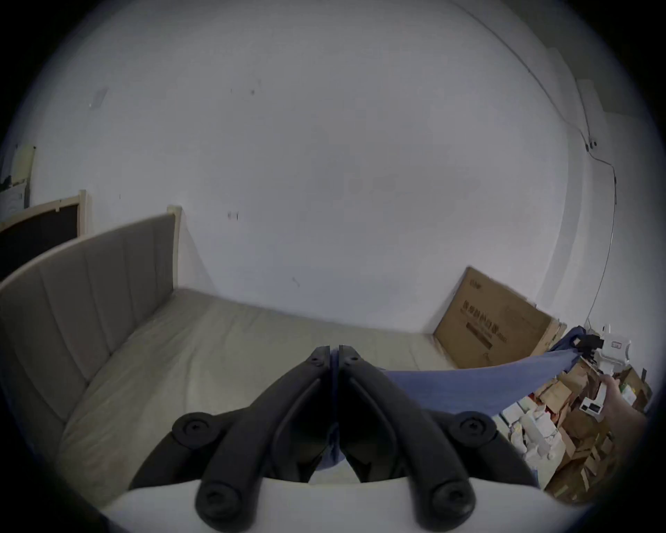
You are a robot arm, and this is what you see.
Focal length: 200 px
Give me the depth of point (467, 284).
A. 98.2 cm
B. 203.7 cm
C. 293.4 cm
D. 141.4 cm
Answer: A
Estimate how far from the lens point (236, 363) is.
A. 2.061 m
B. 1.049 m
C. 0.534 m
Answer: C
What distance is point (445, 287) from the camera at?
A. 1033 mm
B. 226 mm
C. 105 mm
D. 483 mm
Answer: A
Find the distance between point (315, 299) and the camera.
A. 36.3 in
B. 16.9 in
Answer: A
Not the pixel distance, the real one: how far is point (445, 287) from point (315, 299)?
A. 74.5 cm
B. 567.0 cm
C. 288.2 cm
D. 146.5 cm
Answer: A
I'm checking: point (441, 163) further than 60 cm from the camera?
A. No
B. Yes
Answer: B
